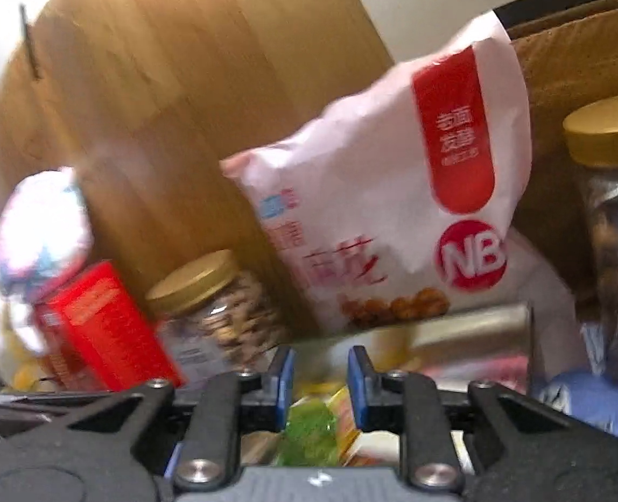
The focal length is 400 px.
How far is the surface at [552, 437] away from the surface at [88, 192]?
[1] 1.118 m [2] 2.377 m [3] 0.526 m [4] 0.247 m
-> [3] 0.526 m
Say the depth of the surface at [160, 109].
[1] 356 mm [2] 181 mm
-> [1] 356 mm
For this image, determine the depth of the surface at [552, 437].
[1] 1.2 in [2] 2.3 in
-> [2] 2.3 in
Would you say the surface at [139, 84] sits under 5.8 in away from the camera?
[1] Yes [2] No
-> [2] No
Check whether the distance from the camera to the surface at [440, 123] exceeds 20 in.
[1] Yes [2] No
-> [2] No
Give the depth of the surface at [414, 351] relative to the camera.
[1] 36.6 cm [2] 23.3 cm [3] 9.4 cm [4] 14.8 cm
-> [2] 23.3 cm
